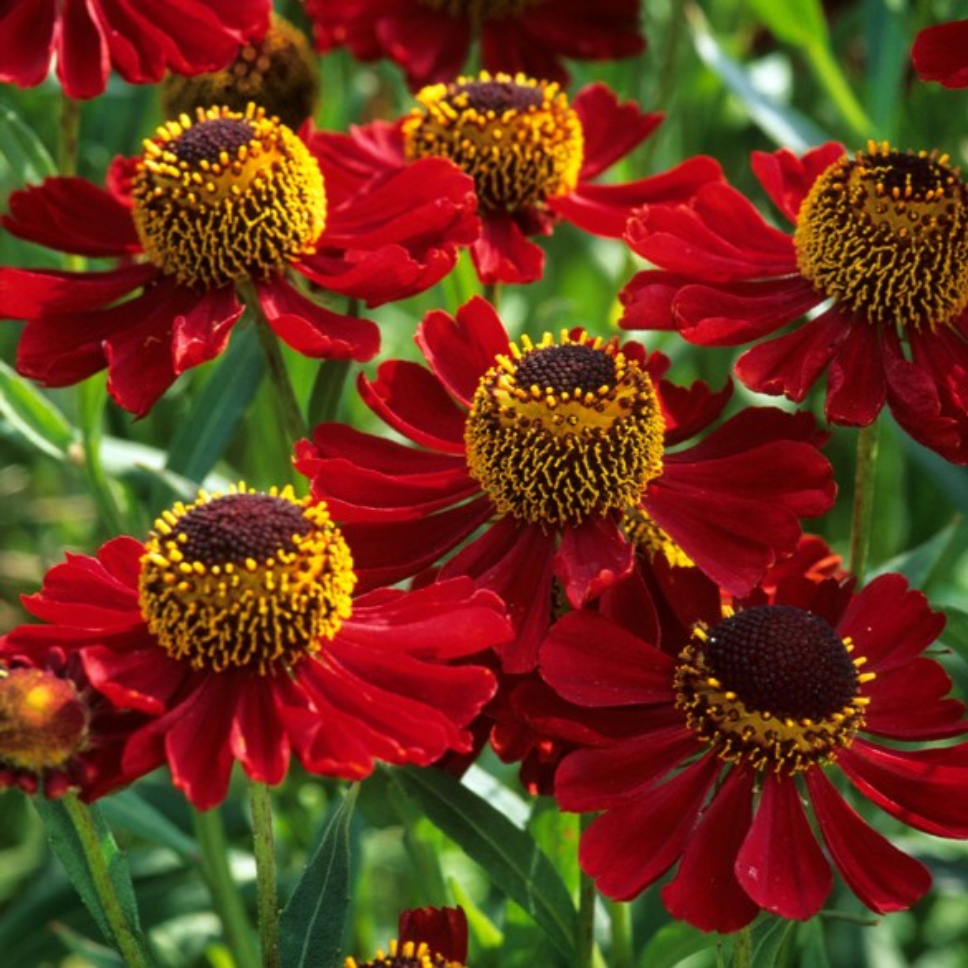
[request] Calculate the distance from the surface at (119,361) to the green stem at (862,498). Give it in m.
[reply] approx 0.081 meters
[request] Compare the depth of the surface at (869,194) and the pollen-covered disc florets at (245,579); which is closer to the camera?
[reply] That's the pollen-covered disc florets at (245,579).
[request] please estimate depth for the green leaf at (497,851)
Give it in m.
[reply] I'd estimate 0.284 meters.
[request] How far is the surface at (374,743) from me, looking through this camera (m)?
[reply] Around 0.251 meters.
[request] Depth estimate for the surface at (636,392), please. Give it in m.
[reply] Somewhere near 0.285 meters.
